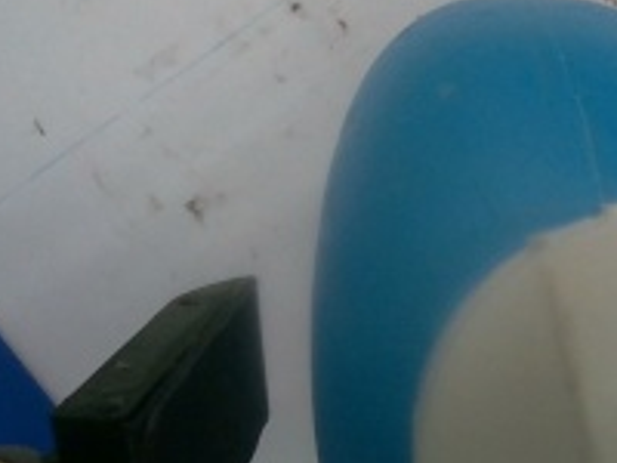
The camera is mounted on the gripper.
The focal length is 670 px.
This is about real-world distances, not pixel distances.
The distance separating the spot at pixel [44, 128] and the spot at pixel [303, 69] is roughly 3.5 in.
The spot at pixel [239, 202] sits 9.2 in from the camera.
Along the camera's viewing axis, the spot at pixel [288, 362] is 8.9 in out.
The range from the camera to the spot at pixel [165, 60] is 9.5 in.
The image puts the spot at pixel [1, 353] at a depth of 9.1 in.
